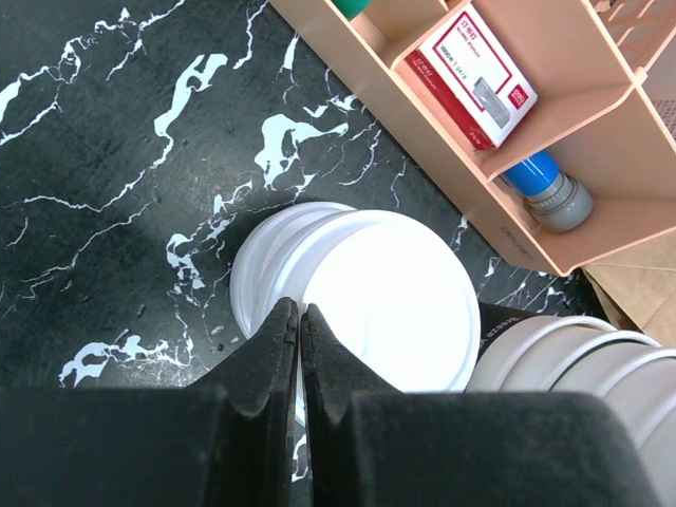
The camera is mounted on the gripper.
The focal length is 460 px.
**Question:** distance from camera to pixel [318, 208]? Tell me briefly.
**Answer:** Roughly 23 centimeters from the viewpoint.

**Question:** Verify: pixel [20, 150] has smaller depth from the camera than pixel [571, 216].
**Answer:** yes

**Question:** If I'm looking through this camera, how far away is pixel [463, 235]? Tell me briefly.
**Answer:** Somewhere near 30 centimeters.

**Question:** Give an estimate of the distance between pixel [571, 216] and pixel [20, 150]. Answer in a sentence.
**Answer:** The distance is about 30 centimeters.

**Question:** Guess how far pixel [109, 304] is from the lens. Tell me briefly.
**Answer:** Around 22 centimeters.

